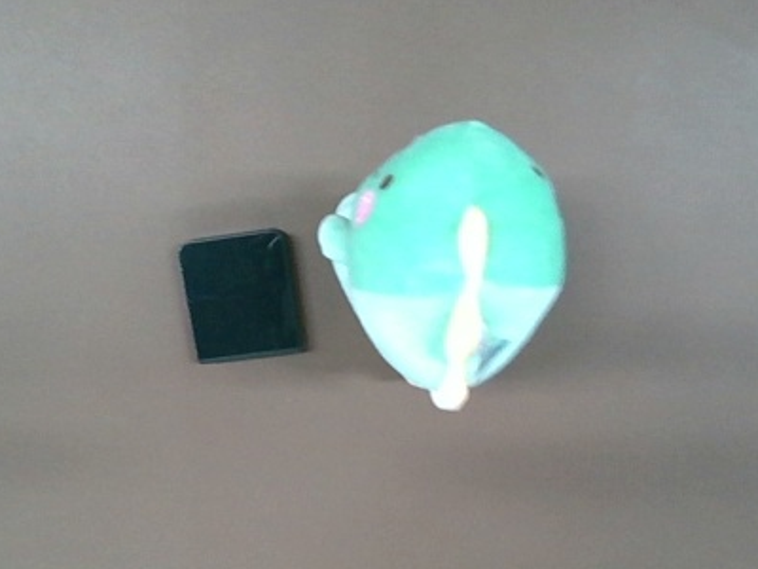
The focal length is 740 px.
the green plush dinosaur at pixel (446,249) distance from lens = 12.5 inches.
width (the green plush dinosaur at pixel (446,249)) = 4.3 inches.
